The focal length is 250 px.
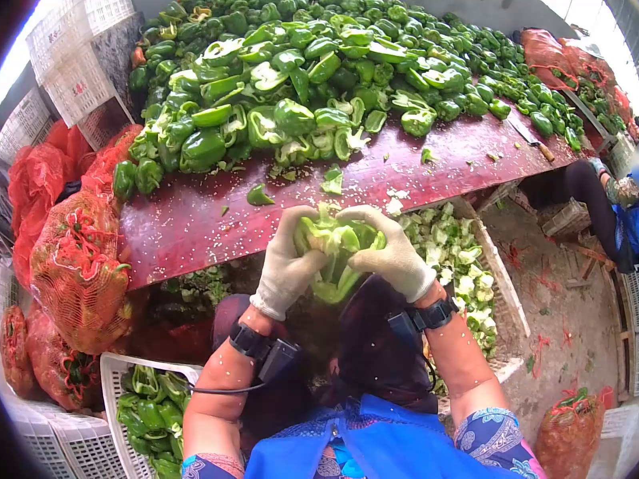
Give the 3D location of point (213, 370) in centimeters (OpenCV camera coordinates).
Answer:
(-14.7, 17.7, 27.7)

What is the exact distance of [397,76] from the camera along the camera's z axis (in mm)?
633

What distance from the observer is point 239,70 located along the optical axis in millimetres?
514

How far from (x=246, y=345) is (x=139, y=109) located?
918 mm

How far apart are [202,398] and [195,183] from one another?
47.6 cm

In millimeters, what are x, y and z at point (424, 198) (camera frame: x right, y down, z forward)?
(237, -94, 516)

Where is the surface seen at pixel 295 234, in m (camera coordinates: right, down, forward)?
(-0.031, -0.007, 0.316)

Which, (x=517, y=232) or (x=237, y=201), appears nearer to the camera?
(x=237, y=201)

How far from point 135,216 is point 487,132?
3.645 feet

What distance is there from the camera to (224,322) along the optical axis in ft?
1.14

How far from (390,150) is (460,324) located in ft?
1.47

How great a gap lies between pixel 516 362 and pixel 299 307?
680 mm

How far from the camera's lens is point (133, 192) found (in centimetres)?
52.7

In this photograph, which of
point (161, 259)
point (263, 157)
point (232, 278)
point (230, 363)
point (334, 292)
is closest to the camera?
point (230, 363)

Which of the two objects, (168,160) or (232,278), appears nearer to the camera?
(168,160)

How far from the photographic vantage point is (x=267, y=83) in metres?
0.50

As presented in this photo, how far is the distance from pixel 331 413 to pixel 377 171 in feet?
1.66

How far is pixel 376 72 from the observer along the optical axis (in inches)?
22.99

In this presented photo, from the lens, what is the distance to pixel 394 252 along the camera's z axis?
0.30m

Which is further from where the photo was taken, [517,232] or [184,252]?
[517,232]

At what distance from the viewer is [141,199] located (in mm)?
534

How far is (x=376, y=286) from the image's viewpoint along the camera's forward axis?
0.39 metres

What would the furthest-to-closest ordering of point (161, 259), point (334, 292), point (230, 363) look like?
point (161, 259) > point (334, 292) > point (230, 363)
